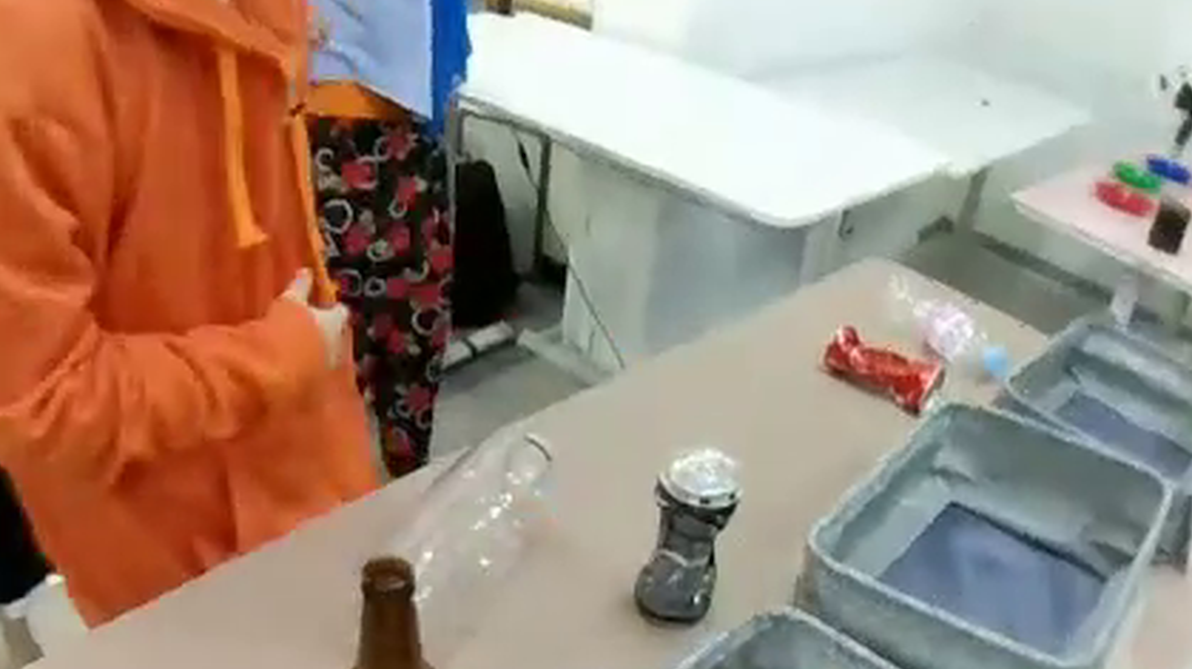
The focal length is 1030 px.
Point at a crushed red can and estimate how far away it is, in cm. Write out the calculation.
Position in the image: (889, 374)
Opposite edges: (831, 339), (935, 391)
Size in pixels = sqrt((935 - 831)^2 + (391 - 339)^2) = 116 px
Physical size: about 12.3 cm
Depth = focal length * physical size / size in pixels = 1030 * 12.3 / 116 = 109.2 cm
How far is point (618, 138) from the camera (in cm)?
162.7
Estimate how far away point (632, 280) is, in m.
2.470
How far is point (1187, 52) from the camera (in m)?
2.990
